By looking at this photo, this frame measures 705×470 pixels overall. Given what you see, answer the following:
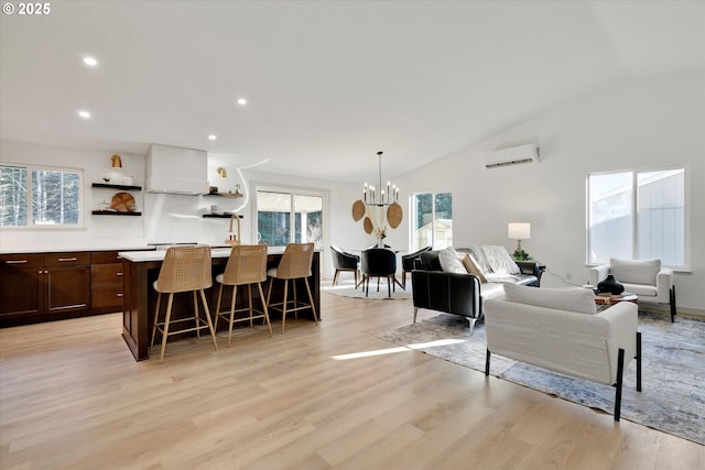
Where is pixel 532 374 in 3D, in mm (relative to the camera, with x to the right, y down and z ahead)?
(1404, 1090, 2602)

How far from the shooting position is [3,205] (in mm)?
4441

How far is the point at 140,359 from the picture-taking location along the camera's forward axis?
2.95m

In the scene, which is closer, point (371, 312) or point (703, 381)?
point (703, 381)

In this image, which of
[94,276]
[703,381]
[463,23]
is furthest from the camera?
[94,276]

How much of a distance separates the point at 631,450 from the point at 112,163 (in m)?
6.38

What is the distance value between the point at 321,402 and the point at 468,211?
5.70m

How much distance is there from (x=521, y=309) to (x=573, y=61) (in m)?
3.82

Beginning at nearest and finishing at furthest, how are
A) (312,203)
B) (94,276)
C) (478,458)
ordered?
(478,458) → (94,276) → (312,203)

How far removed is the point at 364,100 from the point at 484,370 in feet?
11.8

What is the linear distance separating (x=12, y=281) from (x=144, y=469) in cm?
392

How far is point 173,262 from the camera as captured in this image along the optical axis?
2934 millimetres

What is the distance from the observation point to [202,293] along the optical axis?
3129 mm

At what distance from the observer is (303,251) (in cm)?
388

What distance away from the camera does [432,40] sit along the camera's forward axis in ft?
11.7

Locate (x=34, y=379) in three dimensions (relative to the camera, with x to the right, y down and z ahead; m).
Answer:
(-2.48, 1.12, 2.60)

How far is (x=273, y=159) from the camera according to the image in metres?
6.14

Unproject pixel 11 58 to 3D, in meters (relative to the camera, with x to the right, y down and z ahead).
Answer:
(-3.09, -1.60, 3.03)

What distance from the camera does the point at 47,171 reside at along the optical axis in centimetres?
472

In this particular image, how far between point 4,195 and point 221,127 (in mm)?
2981

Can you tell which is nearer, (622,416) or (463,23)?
(622,416)

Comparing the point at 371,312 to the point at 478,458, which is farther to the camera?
the point at 371,312

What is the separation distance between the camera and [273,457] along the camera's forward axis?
169 cm
